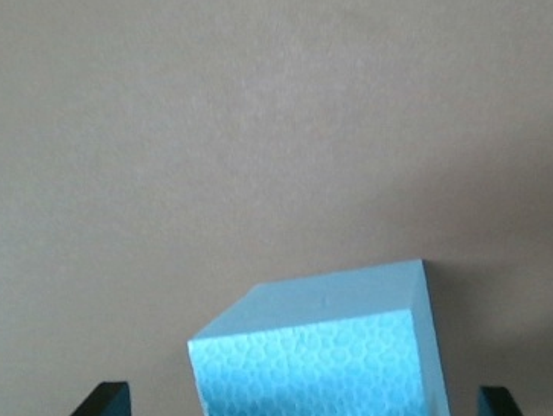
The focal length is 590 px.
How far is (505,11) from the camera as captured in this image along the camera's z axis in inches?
7.05

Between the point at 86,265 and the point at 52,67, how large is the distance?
7.4 cm

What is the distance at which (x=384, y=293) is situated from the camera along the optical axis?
0.519ft

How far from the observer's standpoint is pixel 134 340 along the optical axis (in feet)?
0.750

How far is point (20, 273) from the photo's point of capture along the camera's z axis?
23.9 cm

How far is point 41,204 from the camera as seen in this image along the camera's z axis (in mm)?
233

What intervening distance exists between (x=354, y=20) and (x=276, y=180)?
0.198 feet

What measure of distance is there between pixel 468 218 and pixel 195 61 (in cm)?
10.9

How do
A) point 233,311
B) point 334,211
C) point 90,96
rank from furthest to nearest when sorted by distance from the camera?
point 90,96 → point 334,211 → point 233,311

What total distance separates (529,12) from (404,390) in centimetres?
12.3

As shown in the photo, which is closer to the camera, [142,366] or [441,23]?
[441,23]

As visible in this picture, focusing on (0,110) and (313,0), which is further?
(0,110)

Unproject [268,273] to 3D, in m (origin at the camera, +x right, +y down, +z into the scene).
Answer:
(-0.002, 0.023, 0.211)

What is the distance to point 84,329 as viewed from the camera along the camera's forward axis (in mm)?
234

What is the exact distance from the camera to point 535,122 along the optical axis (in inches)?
7.09

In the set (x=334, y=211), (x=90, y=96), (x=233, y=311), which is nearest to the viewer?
(x=233, y=311)

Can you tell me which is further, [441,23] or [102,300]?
[102,300]

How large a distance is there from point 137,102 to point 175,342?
0.289ft

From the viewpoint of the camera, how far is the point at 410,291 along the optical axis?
15.4 cm

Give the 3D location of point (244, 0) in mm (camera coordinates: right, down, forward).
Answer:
(-11, -71, 203)

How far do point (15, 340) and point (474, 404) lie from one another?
17.4cm

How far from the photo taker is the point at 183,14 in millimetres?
210

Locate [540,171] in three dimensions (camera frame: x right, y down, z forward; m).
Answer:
(0.085, -0.012, 0.181)
